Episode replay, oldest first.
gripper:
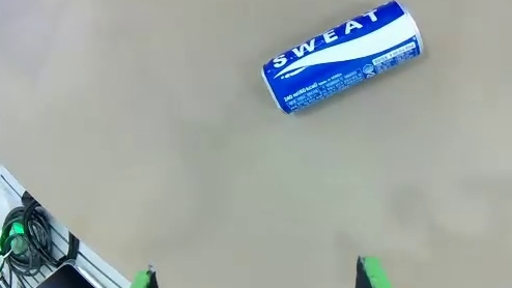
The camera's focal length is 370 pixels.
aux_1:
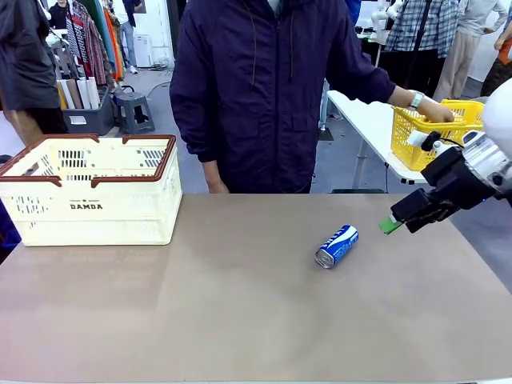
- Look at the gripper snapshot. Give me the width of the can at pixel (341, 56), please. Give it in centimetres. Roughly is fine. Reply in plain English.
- The can at pixel (341, 56): about 5 cm.
